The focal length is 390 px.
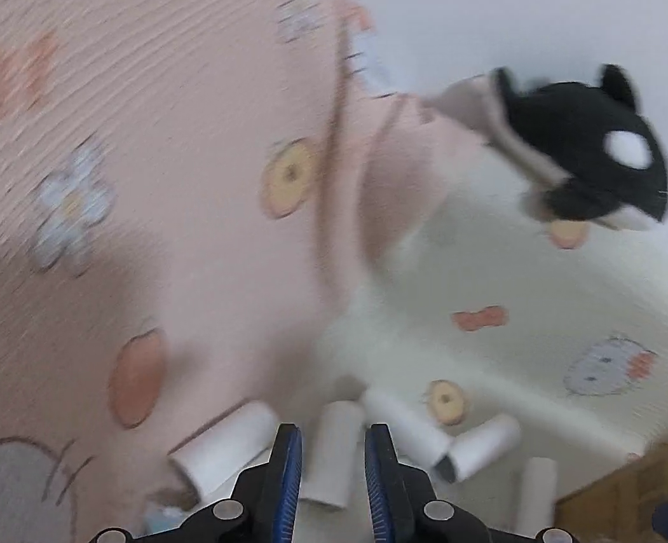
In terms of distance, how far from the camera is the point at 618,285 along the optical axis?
0.323 metres

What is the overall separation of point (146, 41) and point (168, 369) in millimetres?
209

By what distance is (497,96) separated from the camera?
321 millimetres

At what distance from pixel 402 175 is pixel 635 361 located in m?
0.357

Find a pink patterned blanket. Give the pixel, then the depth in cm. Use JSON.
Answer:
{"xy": [29, 198], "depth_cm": 11.4}

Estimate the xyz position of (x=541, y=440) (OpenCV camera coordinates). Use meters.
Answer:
(0.264, 0.202, 0.406)

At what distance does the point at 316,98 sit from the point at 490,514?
43.8 cm

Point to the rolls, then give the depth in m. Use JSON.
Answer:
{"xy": [226, 447], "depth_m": 0.281}

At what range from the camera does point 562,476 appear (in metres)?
0.371

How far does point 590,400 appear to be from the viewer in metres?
0.423

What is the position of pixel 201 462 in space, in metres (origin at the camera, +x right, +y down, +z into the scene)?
(-0.103, 0.142, 0.258)

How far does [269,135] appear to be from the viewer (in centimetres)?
30.7

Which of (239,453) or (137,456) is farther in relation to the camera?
(239,453)

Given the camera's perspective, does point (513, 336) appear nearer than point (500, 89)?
No

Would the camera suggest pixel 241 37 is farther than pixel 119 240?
Yes

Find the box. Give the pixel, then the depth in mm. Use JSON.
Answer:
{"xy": [658, 479], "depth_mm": 203}

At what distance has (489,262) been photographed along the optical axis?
1.179ft

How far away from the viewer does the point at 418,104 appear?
345 mm

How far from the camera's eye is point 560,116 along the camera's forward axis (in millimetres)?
288

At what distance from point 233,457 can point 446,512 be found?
25.7 cm
